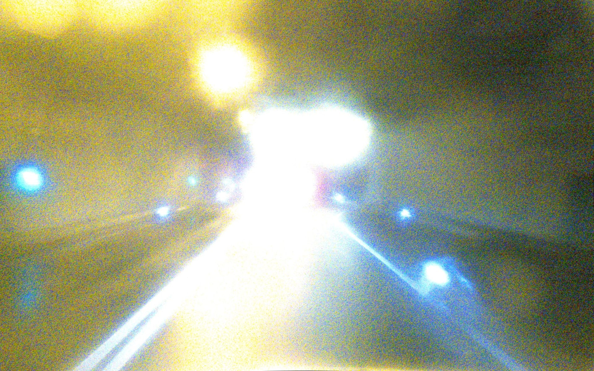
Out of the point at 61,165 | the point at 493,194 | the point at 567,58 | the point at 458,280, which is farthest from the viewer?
the point at 493,194

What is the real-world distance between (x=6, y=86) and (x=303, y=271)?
92.4ft

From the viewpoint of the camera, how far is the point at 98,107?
17220 millimetres

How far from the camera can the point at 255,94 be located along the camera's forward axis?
37.4 m

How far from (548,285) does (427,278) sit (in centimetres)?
167

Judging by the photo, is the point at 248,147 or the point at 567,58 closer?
the point at 567,58

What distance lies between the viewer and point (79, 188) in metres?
16.5

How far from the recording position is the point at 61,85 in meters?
14.1

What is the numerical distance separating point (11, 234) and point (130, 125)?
909 cm

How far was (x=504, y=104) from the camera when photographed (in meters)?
15.5

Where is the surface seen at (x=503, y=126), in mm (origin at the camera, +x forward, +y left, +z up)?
(16083, -6478, 1718)

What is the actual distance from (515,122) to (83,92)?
1339cm

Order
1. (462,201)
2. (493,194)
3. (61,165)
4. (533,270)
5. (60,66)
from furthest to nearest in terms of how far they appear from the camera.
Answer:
(462,201) → (493,194) → (61,165) → (60,66) → (533,270)

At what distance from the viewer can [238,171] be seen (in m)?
37.6

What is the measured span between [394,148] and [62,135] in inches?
1050

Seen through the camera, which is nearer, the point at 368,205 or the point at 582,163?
the point at 582,163

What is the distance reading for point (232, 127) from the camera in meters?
37.6

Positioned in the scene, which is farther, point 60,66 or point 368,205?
point 368,205

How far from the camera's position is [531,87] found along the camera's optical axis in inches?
543

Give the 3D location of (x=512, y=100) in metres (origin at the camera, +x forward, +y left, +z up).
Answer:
(15.16, -6.38, 2.38)

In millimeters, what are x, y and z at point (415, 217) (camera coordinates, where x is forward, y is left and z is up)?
(21618, -4922, -1450)

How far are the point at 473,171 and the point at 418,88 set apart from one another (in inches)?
155

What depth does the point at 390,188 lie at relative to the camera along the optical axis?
124 feet
